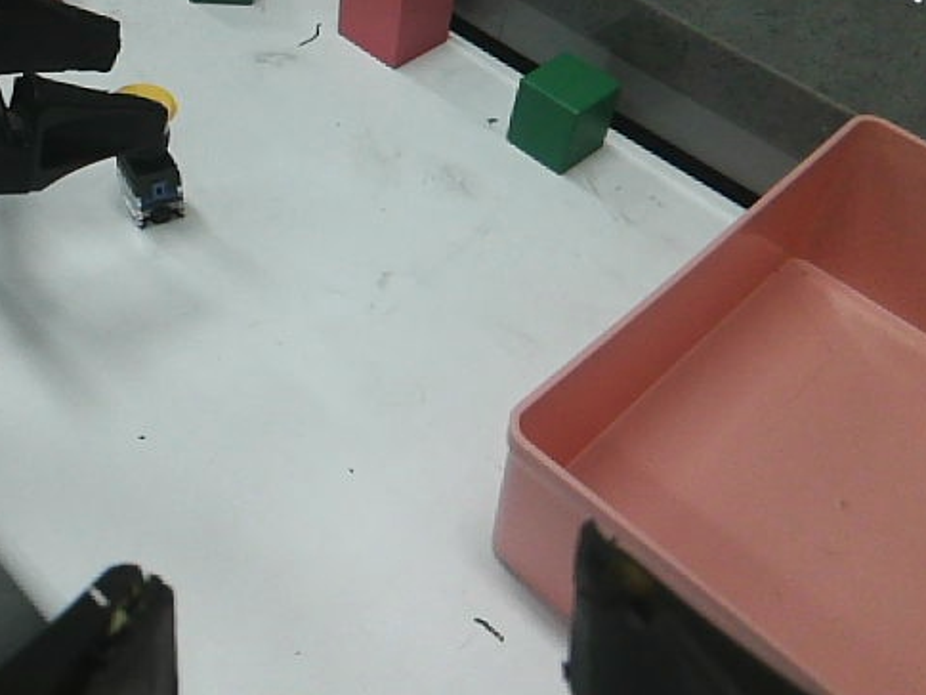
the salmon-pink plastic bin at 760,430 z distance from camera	0.500 meters
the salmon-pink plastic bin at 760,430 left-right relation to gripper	right
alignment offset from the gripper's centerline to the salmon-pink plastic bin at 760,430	0.212 meters to the right and 0.135 meters down
